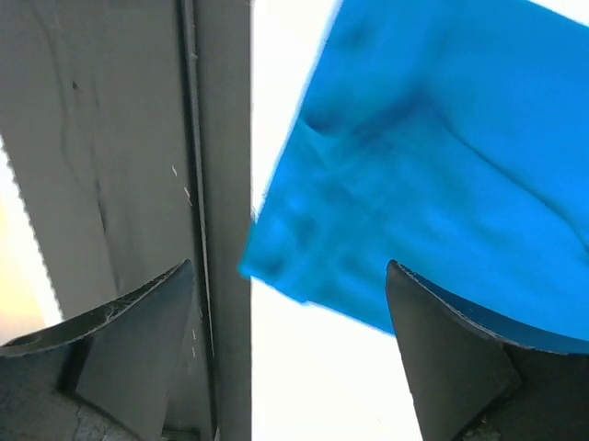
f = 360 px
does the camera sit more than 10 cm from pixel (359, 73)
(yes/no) Yes
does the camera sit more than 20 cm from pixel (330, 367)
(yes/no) Yes
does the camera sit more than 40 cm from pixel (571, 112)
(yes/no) No
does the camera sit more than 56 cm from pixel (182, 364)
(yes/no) No
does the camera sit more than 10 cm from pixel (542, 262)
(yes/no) Yes
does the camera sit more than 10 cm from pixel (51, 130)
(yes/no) Yes
